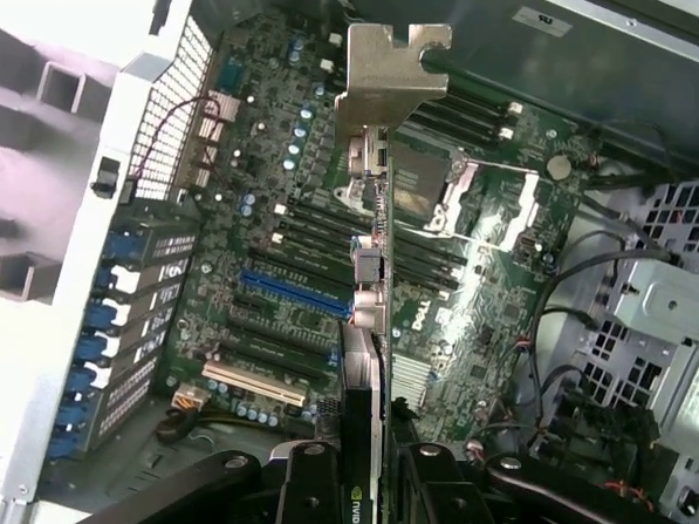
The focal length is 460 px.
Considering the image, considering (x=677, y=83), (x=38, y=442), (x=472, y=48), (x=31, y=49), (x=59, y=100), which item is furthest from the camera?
(x=31, y=49)

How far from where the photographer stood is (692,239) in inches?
13.15

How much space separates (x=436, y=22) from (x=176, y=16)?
0.164 m

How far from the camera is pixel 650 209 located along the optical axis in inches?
15.39

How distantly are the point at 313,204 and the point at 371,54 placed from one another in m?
0.261

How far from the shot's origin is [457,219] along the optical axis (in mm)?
369

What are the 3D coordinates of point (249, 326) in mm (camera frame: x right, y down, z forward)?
(-82, 53, 378)

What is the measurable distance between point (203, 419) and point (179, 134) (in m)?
0.219

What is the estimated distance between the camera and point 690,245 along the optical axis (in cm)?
33.5

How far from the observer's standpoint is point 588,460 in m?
0.325

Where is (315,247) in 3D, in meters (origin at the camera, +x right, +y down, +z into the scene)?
(-0.027, -0.011, 0.373)

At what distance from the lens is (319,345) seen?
38.2 cm

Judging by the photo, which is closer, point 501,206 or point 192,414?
point 192,414

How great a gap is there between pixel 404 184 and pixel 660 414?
245mm

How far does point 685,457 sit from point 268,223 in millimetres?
343

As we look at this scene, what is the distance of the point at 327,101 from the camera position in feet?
1.196

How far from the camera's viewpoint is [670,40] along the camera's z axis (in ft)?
0.747

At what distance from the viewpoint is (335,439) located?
0.121 meters

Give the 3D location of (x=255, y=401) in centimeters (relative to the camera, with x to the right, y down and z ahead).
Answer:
(-7.9, 11.8, 38.4)

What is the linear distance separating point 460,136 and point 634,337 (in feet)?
0.675

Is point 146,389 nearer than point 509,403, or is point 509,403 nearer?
point 146,389

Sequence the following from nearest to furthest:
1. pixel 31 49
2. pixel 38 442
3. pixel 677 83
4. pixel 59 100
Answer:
pixel 38 442 → pixel 677 83 → pixel 59 100 → pixel 31 49

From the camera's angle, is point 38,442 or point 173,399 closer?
point 38,442
